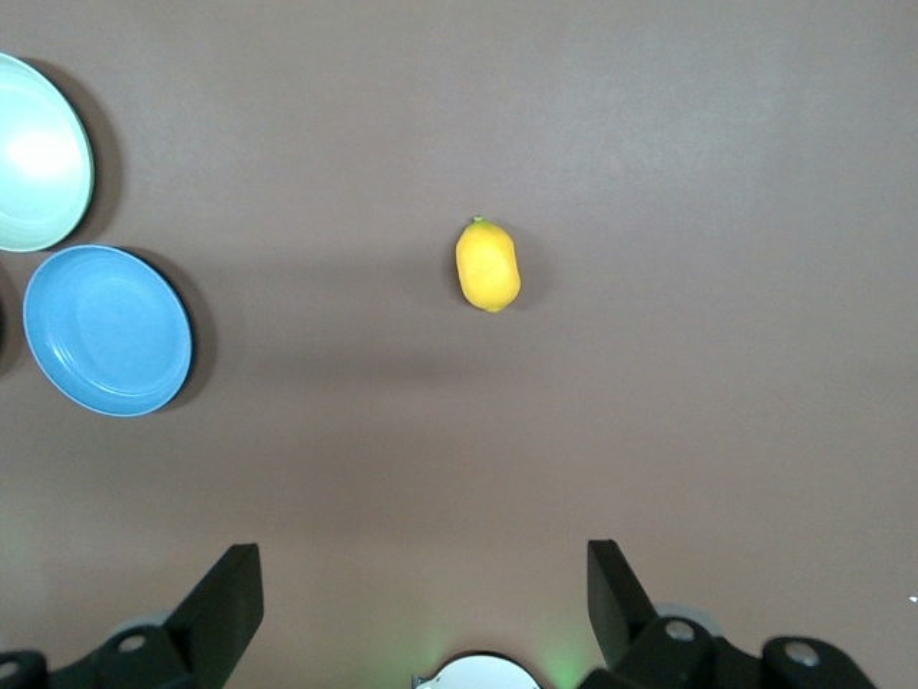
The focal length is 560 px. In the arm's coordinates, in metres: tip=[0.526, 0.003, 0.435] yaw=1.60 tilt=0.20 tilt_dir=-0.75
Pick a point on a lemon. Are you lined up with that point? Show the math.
Lemon: pixel (485, 254)
Going straight down, the gripper lands at: (502, 307)
Offset right in the picture ≈ -0.014 m
Offset up in the picture ≈ 0.052 m
Picture right, in the arm's axes = (cos(yaw), sin(yaw)) = (cos(1.60), sin(1.60)) = (-0.029, 1.000)
Picture up, in the arm's axes = (-sin(yaw), cos(yaw)) = (-1.000, -0.029)
Move = offset right × picture right + offset up × picture up = -0.014 × (-0.029, 1.000) + 0.052 × (-1.000, -0.029) = (-0.052, -0.016) m
Target = tip + move = (0.526, 0.003) + (-0.052, -0.016) = (0.474, -0.013) m
Distance to move = √((-0.052)² + (-0.016)²) = 0.054 m
Lined up (within 0.02 m)? 0.054 ≥ 0.02, so no
